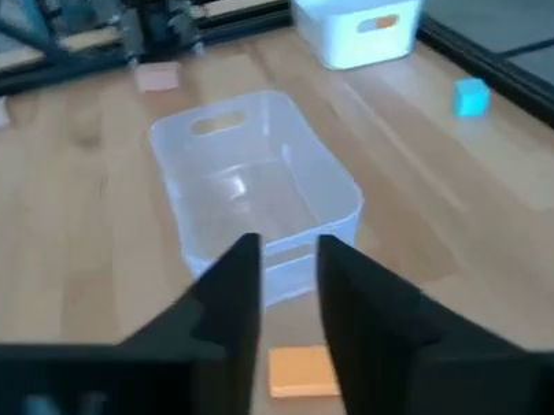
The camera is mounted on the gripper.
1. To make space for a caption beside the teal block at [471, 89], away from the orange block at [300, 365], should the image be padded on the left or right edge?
right
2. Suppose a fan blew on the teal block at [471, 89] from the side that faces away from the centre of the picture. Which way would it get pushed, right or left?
left
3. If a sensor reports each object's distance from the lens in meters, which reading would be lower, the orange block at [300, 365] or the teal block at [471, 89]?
the orange block
